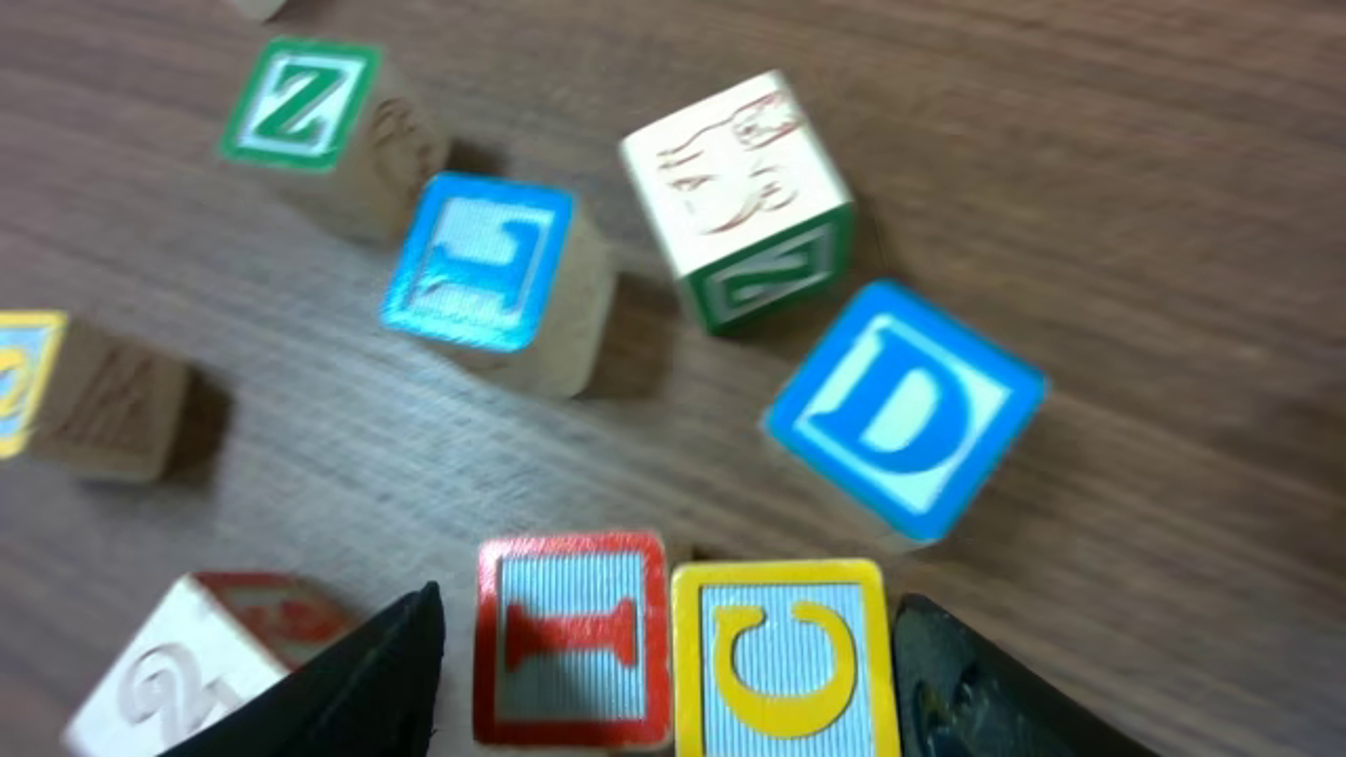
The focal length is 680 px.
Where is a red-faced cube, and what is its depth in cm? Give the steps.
Position in the image: (573, 686)
Edges: (476, 641), (667, 641)
Size in the image = 667 - 476 = 191 px
Real size ≈ 2.8 cm
Depth = focal length * real size / size in the image = 680 * 2.8 / 191 = 10.0 cm
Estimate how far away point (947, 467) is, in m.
0.095
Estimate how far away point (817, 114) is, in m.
0.150
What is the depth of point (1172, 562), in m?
0.114
